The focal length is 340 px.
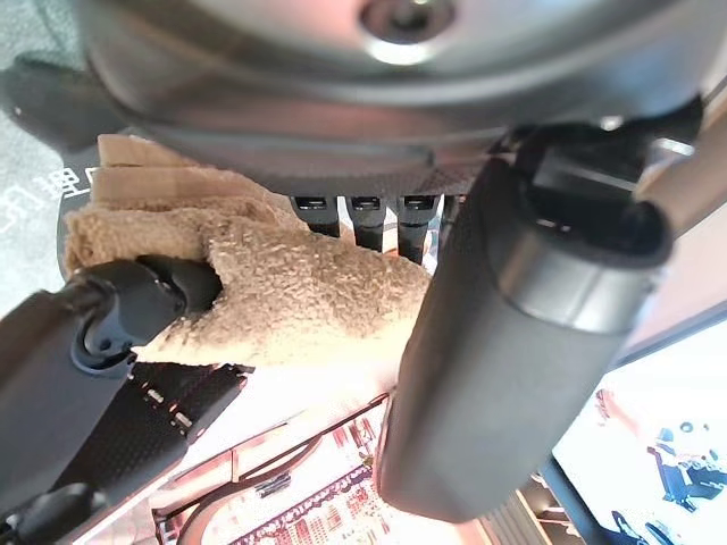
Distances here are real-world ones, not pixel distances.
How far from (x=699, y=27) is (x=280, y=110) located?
0.189 ft

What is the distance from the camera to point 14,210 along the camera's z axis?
59.9cm

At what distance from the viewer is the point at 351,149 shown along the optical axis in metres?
0.06

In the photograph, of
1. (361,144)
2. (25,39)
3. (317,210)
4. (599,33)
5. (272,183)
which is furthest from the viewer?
(25,39)

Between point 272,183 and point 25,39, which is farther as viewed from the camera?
point 25,39

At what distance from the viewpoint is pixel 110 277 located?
0.400 ft

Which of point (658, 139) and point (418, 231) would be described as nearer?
point (658, 139)

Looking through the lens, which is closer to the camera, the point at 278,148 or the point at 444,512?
the point at 278,148

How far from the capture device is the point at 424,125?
0.06m

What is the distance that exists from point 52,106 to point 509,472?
26.14 inches

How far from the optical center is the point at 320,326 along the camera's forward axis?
122mm

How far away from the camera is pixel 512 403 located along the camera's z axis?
68mm

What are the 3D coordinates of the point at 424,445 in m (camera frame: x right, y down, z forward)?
(0.010, 0.039, 0.083)

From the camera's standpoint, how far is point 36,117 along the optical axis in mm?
442

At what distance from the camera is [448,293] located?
7.1 cm

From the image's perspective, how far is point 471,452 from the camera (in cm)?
7.8

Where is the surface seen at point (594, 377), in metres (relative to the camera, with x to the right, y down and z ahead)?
(0.039, 0.017, 0.062)

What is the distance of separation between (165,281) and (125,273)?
14 mm

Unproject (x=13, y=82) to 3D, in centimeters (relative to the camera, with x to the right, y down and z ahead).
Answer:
(-49.1, -27.2, 44.2)

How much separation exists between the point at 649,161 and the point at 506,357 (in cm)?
3.8

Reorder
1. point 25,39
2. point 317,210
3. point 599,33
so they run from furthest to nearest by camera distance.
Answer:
point 25,39
point 317,210
point 599,33

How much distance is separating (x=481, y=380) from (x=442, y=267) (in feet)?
0.08

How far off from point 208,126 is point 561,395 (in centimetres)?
8.0
